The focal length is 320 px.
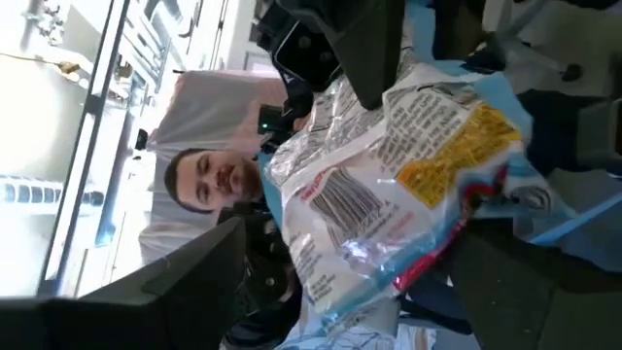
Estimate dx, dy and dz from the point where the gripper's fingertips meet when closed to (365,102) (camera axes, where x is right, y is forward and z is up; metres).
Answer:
(0.010, 0.003, 0.045)

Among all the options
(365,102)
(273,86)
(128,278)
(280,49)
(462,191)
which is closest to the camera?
(128,278)

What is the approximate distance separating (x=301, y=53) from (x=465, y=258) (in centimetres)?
17.5

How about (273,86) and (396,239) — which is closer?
(396,239)

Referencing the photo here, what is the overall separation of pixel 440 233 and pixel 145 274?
0.241ft

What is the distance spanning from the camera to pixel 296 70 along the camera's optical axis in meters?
0.22

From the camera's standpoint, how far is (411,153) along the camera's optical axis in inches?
3.57

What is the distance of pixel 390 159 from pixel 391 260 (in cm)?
2.9

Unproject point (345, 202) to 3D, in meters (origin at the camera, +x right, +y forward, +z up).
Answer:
(0.011, 0.100, -0.008)

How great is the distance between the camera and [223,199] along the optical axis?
2.379 feet

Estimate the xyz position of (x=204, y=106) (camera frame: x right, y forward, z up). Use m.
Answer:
(-0.303, 0.910, 0.201)

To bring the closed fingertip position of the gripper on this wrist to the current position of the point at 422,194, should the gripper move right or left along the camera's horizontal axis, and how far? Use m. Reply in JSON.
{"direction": "right", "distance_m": 0.021}

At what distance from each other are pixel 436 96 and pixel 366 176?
31 millimetres

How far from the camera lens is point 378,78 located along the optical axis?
0.11m

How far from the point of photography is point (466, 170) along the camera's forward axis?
3.31 inches

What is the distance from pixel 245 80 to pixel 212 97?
10.9 cm

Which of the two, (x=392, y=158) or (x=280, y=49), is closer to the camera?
(x=392, y=158)

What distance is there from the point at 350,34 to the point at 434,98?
0.05 meters

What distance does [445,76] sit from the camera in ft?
0.31

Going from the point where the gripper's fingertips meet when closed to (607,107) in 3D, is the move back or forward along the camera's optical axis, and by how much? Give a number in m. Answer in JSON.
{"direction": "forward", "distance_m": 0.107}

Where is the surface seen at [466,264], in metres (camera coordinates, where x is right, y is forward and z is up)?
(0.044, 0.088, -0.025)

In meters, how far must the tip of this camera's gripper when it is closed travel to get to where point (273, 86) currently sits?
0.84

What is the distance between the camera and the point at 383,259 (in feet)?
0.30

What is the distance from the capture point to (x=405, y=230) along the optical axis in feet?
0.29

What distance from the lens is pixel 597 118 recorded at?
0.22 metres

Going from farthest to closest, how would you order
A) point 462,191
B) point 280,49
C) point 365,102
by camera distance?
point 280,49 > point 365,102 > point 462,191
